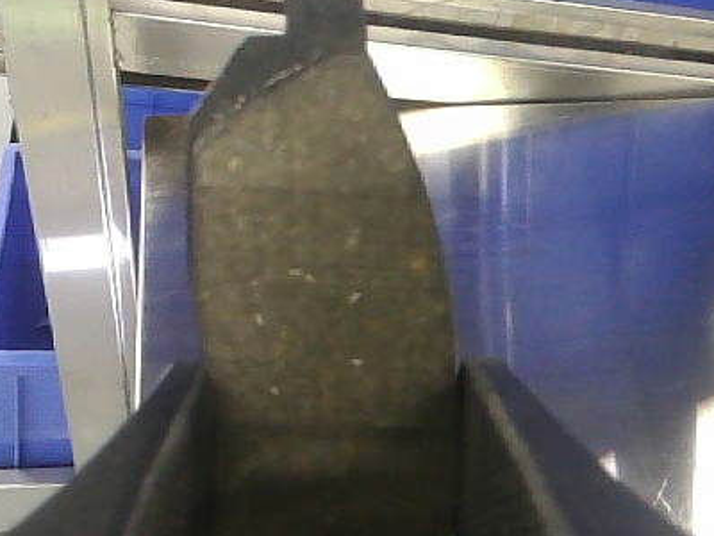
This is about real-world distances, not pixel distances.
Q: How far is point [193, 154] located from point [586, 393]?
A: Straight line: 33.0 centimetres.
Q: What distance is point [322, 202] from the camera at?
A: It's about 11.1 centimetres away.
Q: What is the distance between the camera and point [193, 154]?
A: Looks like 11.0 centimetres.
Q: What's the z-distance of point [586, 393] from the camera?
A: Looks like 40.7 centimetres.
Q: Tell me the distance from the viewpoint to point [606, 297].
A: Looks like 46.4 centimetres.
